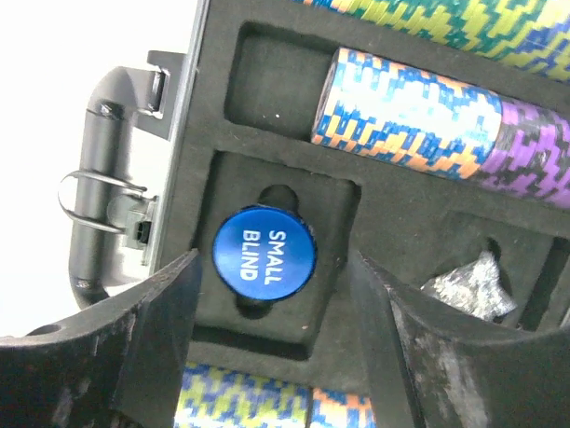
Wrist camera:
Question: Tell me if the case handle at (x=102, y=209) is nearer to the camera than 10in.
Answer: yes

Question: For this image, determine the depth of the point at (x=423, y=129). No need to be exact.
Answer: Close to 14cm.

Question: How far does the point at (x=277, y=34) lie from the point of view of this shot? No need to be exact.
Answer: Its depth is about 15cm.

